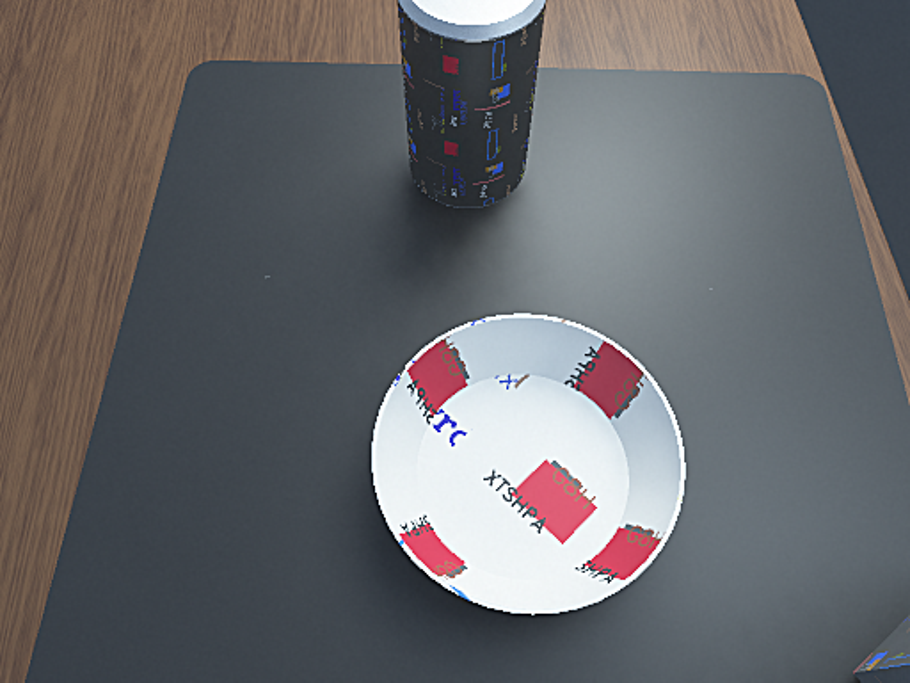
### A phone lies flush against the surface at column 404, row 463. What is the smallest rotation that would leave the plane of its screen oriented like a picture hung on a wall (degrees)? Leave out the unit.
32

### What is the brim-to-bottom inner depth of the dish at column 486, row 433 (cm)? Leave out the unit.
2.8

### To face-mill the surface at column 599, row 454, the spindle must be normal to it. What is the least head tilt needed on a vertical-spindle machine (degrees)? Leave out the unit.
0

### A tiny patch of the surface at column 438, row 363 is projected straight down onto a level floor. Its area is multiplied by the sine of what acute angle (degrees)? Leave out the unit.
28

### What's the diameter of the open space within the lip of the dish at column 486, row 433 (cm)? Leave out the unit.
13.0

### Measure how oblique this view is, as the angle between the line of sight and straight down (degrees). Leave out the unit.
27

